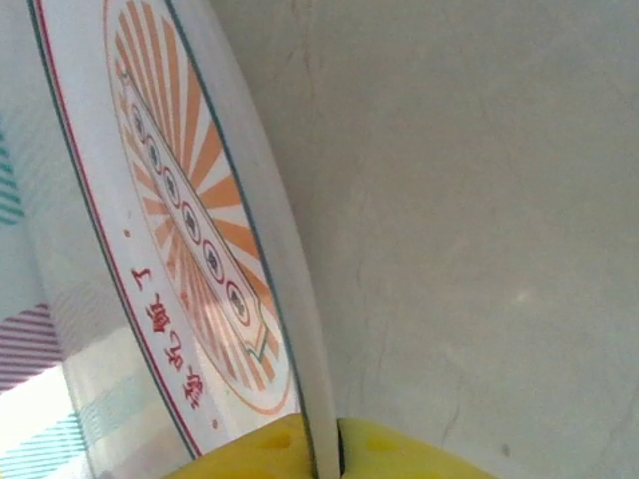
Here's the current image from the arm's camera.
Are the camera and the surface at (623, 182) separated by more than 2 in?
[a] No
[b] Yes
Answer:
[b]
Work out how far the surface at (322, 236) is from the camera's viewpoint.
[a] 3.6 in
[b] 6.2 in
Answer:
[b]
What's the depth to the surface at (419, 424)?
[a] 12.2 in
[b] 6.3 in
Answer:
[b]
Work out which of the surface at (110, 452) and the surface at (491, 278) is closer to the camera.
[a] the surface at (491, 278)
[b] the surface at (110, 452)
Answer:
[a]
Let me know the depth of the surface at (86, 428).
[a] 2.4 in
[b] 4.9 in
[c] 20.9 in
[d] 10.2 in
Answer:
[c]
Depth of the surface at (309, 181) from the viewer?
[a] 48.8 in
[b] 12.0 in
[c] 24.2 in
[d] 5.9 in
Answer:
[d]
